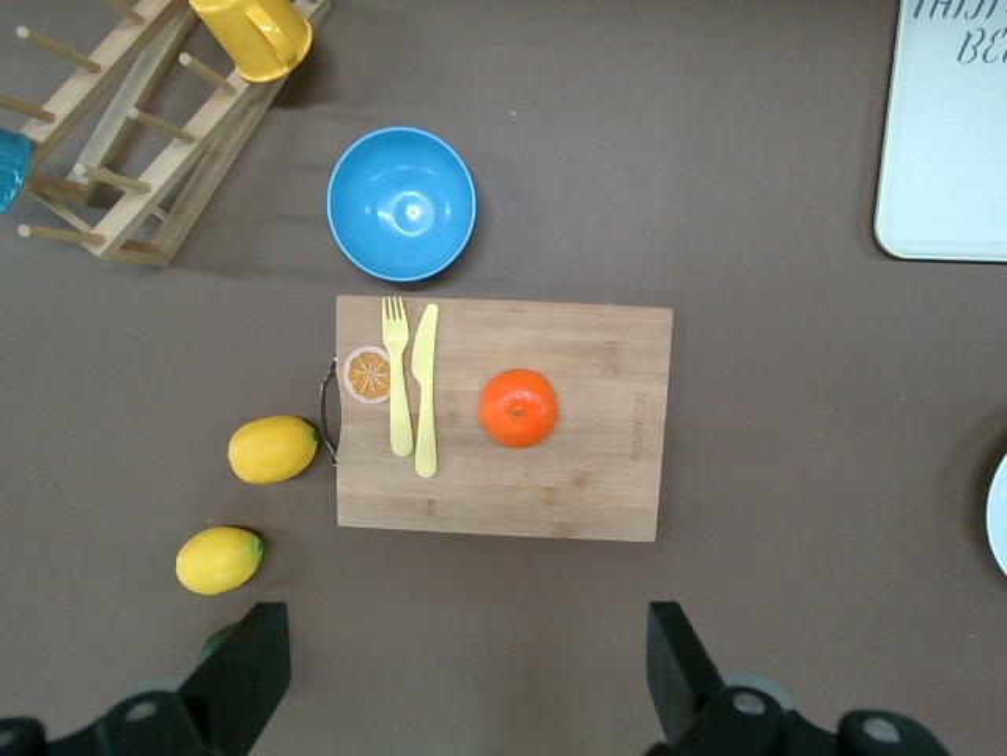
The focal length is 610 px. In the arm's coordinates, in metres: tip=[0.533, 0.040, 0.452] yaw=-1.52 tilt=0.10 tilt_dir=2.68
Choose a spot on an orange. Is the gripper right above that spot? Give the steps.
Orange: pixel (518, 408)
Where the gripper would land: (519, 374)
Offset right in the picture ≈ 0.000 m
Offset up in the picture ≈ -0.027 m
Picture right, in the arm's axes = (cos(yaw), sin(yaw)) = (cos(-1.52), sin(-1.52)) = (0.051, -0.999)
Picture up, in the arm's axes = (-sin(yaw), cos(yaw)) = (0.999, 0.051)
Move = offset right × picture right + offset up × picture up = 0.000 × (0.051, -0.999) + (-0.027) × (0.999, 0.051) = (-0.027, -0.001) m
Goal = tip + move = (0.533, 0.040) + (-0.027, -0.001) = (0.506, 0.039) m
Distance to move = √((-0.027)² + (-0.001)²) = 0.027 m
Lined up (within 0.02 m)? 0.027 ≥ 0.02, so no
